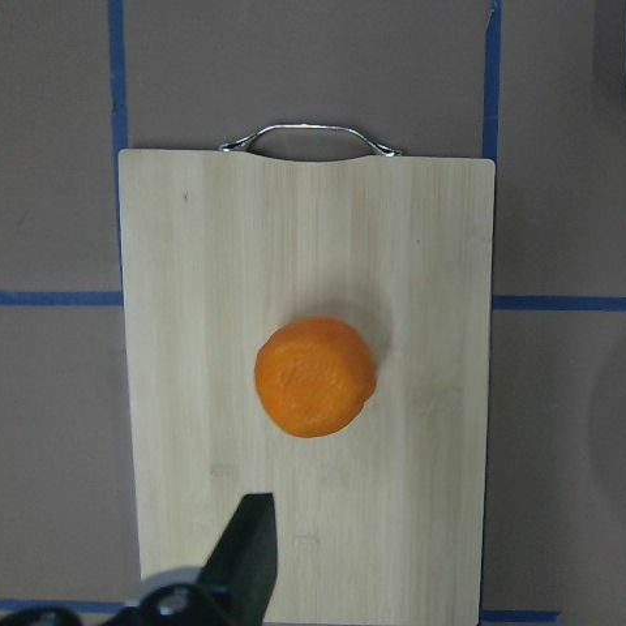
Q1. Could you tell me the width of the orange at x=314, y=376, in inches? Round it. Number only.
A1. 3

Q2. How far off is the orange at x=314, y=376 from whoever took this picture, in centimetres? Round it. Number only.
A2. 35

